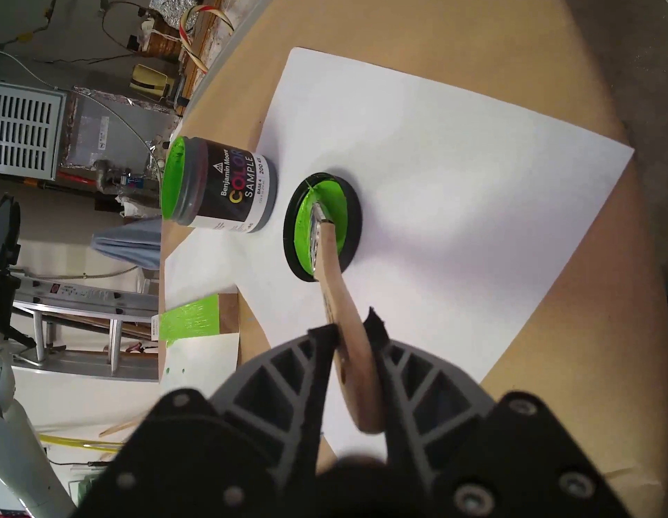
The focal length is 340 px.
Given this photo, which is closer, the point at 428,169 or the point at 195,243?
the point at 428,169

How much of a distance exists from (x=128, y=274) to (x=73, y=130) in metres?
0.70

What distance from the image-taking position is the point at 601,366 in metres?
0.10

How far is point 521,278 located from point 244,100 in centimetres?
33.6

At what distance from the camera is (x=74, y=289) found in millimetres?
1220

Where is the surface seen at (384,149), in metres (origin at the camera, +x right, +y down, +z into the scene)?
(0.029, -0.063, 0.191)

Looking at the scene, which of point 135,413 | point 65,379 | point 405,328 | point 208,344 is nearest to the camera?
point 405,328

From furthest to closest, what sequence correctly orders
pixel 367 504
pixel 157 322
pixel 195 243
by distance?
pixel 157 322 → pixel 195 243 → pixel 367 504

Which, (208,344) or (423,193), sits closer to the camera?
(423,193)

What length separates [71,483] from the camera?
2.17 meters

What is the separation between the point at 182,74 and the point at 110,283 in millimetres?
1033

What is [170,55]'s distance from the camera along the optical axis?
4.775ft

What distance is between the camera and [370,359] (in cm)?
10.7

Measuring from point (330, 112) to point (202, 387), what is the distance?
0.33m

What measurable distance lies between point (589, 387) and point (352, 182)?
0.16m

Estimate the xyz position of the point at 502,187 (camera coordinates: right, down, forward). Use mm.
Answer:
(71, -30, 137)

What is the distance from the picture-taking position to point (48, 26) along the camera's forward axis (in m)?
1.34

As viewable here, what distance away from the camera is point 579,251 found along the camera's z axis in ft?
0.37

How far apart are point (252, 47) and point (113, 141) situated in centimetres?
143.4

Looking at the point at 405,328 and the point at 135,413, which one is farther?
the point at 135,413

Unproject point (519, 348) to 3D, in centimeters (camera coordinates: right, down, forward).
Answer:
(7.3, 3.6, 12.8)

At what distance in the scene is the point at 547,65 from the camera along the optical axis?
12.2 centimetres

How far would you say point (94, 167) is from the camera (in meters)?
1.43
